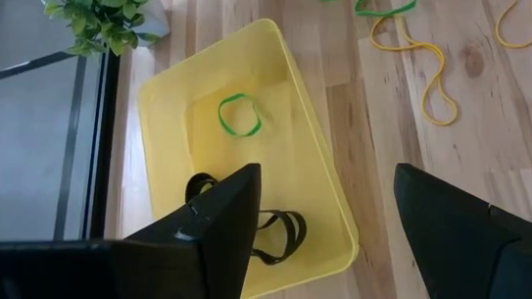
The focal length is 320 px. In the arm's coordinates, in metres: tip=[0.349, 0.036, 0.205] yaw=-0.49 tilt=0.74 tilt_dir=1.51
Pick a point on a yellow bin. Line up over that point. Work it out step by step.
Yellow bin: at (246, 65)
Going straight down, the gripper lands at: (398, 211)
Offset right in the image: about -0.164 m
Offset up in the image: about 0.176 m
Image right, in the arm's axes = (cos(yaw), sin(yaw)) = (cos(-0.49), sin(-0.49)) = (0.882, -0.471)
Image up, in the arm's axes = (-sin(yaw), cos(yaw)) = (0.471, 0.882)
Move = offset right * image right + offset up * image up = -0.164 * (0.882, -0.471) + 0.176 * (0.471, 0.882) = (-0.062, 0.232) m
Target = tip + move = (0.349, 0.036) + (-0.062, 0.232) = (0.287, 0.268) m
Distance to move = sqrt((-0.062)^2 + 0.232^2) = 0.240 m
Lined up to begin with (within 0.02 m)? 0.240 >= 0.02, so no
